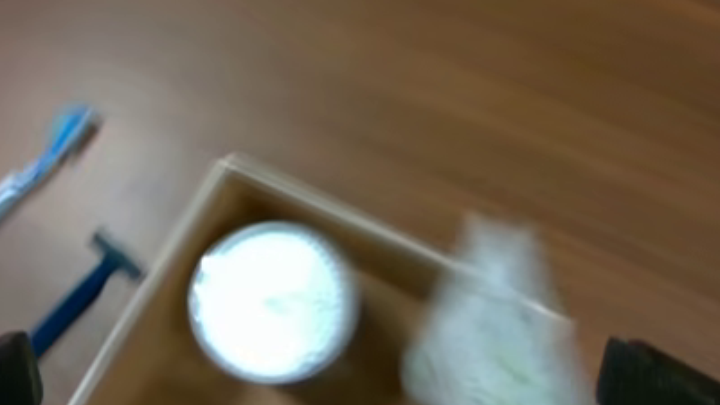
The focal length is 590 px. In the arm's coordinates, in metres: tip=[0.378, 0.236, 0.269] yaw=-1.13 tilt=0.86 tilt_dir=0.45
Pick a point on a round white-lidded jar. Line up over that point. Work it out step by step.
Round white-lidded jar: pixel (274, 297)
Going straight down, the gripper lands at: (343, 401)
Error right in the image: about -0.035 m
Error up in the image: about 0.048 m
Image right, in the arm's axes = (cos(yaw), sin(yaw)) = (cos(-1.13), sin(-1.13)) = (0.427, -0.904)
Image up, in the arm's axes = (-sin(yaw), cos(yaw)) = (0.904, 0.427)
Move = error right * image right + error up * image up = -0.035 * (0.427, -0.904) + 0.048 * (0.904, 0.427) = (0.028, 0.052) m
New position = tip + move = (0.378, 0.236) + (0.028, 0.052) = (0.406, 0.288) m
Length of the move = sqrt(0.028^2 + 0.052^2) = 0.059 m
Lined up to begin with (within 0.02 m)? 0.059 >= 0.02, so no
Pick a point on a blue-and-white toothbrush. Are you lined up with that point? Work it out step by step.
Blue-and-white toothbrush: pixel (78, 123)
Going straight down, the gripper lands at: (343, 401)
Error right in the image: about -0.198 m
Error up in the image: about 0.191 m
Image right, in the arm's axes = (cos(yaw), sin(yaw)) = (cos(-1.13), sin(-1.13)) = (0.427, -0.904)
Image up, in the arm's axes = (-sin(yaw), cos(yaw)) = (0.904, 0.427)
Move = error right * image right + error up * image up = -0.198 * (0.427, -0.904) + 0.191 * (0.904, 0.427) = (0.088, 0.261) m
New position = tip + move = (0.378, 0.236) + (0.088, 0.261) = (0.466, 0.497) m
Length of the move = sqrt(0.088^2 + 0.261^2) = 0.275 m
Lined up (within 0.02 m)? 0.275 >= 0.02, so no
